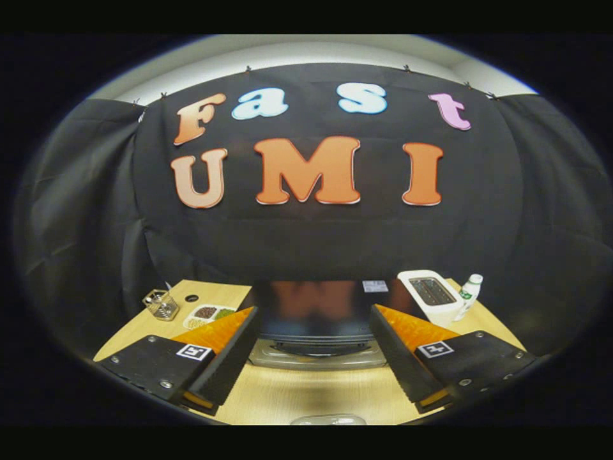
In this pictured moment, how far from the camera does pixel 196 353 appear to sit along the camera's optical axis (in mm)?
71

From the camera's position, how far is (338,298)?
40.7cm

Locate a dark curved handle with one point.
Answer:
(317, 348)

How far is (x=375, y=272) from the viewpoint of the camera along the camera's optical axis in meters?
0.841

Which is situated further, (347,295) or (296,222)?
(296,222)

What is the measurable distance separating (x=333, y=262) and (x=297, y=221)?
0.818 ft

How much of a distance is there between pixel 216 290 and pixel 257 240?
1.006ft

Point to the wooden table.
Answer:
(297, 396)

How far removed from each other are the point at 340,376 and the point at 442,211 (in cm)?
76.3

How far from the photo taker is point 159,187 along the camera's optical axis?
0.869 m

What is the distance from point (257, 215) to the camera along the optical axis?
846 millimetres

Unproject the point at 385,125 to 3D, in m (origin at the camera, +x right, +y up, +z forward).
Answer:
(0.292, 0.460, 0.658)

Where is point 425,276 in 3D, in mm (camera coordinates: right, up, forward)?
(349, -156, 527)

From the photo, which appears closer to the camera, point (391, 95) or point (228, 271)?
point (391, 95)

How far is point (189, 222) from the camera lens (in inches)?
36.15

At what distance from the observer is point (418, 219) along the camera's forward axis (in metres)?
0.746

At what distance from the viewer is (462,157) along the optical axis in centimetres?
63.1

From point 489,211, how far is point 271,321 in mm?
985
